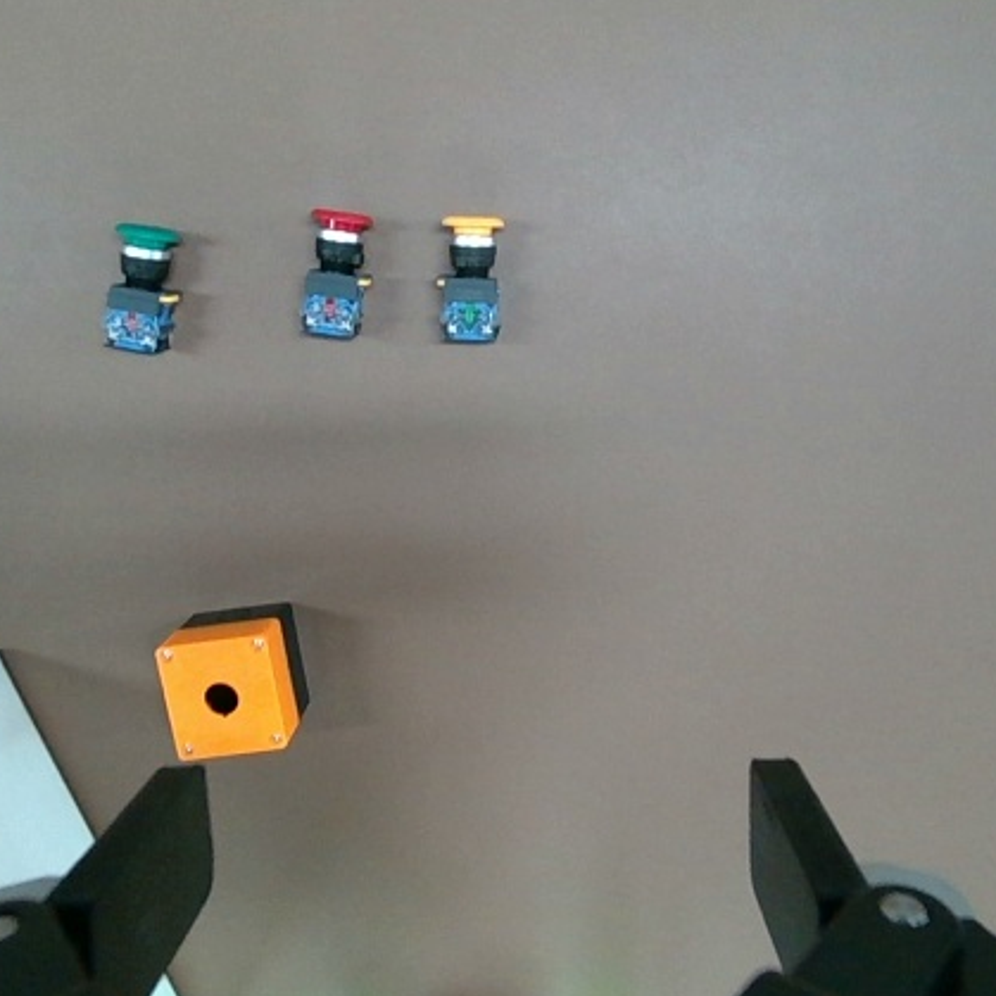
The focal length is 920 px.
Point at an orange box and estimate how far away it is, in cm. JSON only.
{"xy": [231, 666], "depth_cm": 57.4}
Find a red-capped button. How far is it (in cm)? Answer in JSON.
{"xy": [331, 219], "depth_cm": 56.3}
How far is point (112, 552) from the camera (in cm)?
62.7
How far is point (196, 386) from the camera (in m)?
0.608
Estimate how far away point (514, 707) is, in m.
0.647
